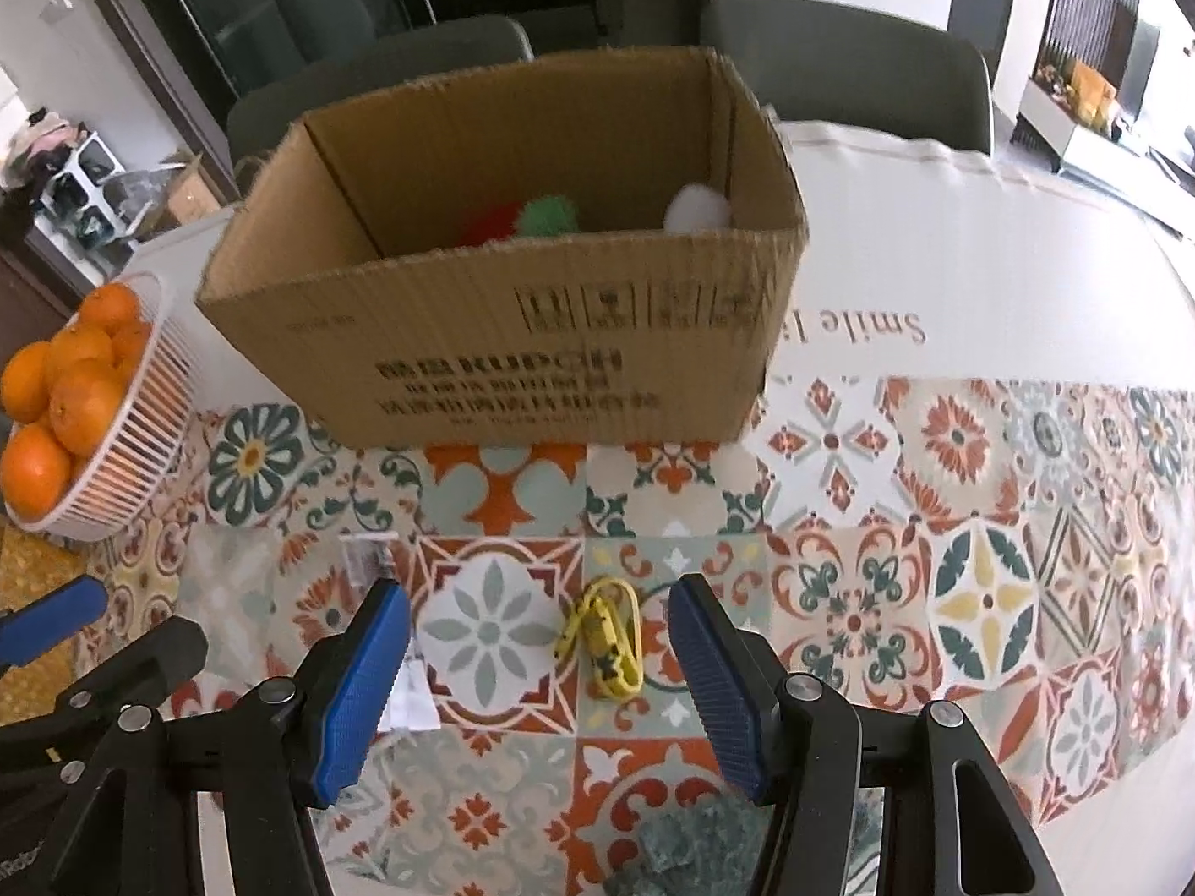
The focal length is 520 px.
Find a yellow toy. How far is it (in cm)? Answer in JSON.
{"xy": [604, 635], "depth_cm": 21.6}
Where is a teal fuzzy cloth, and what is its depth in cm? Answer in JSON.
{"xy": [689, 876], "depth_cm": 15.5}
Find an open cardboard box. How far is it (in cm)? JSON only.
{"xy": [521, 352], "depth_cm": 19.7}
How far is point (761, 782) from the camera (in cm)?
6.3
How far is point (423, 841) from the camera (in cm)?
20.5
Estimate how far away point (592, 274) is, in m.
0.154
